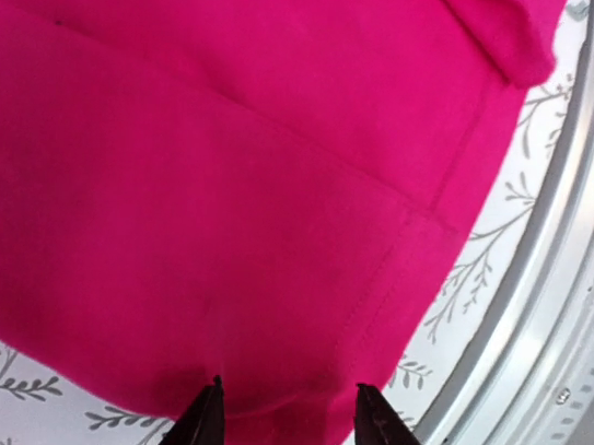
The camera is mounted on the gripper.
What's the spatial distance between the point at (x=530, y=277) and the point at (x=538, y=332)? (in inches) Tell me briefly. Close to 1.2 inches.
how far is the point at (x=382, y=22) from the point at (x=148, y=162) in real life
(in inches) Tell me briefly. Somewhere around 3.1 inches.
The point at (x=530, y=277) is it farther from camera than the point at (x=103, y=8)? Yes.
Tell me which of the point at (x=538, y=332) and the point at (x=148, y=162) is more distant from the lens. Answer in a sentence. The point at (x=538, y=332) sits farther back.
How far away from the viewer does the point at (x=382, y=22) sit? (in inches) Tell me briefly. Looks like 4.0 inches.
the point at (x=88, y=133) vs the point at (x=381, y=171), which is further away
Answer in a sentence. The point at (x=381, y=171) is further away.
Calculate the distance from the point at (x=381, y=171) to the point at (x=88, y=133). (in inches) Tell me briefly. Estimated: 3.2 inches.
